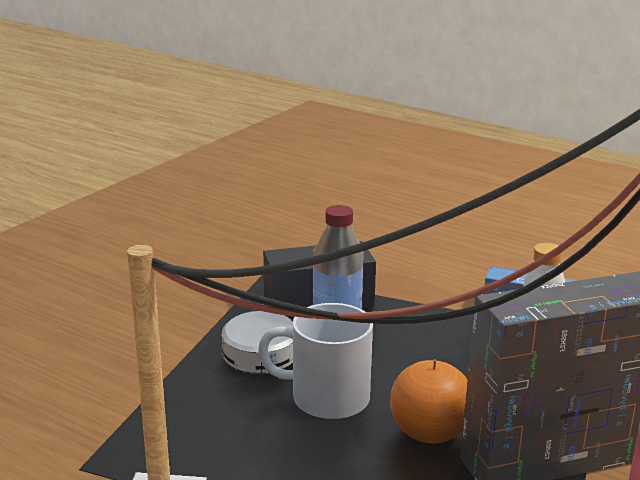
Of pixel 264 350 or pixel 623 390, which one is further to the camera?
pixel 264 350

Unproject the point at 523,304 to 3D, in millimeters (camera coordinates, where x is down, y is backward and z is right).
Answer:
(55, -788, 174)

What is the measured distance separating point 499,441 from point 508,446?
1.2cm

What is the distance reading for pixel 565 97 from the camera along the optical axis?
3548 mm

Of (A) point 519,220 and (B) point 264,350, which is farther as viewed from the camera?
(A) point 519,220

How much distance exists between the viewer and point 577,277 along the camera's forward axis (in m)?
1.217

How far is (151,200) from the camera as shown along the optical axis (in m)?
1.435

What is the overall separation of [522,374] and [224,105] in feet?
10.846

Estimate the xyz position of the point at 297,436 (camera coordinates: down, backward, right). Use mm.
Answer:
(193, -907, -22)

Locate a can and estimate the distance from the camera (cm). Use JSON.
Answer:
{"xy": [248, 342], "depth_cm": 99.6}

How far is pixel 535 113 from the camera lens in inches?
143.53

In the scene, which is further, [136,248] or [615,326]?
[615,326]

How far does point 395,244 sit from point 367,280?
7.62 inches

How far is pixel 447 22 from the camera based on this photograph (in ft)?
12.261

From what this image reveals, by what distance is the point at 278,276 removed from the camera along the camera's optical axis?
3.568 feet

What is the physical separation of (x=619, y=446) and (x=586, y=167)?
808 mm

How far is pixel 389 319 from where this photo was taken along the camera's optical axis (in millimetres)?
699

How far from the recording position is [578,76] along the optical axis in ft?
11.445
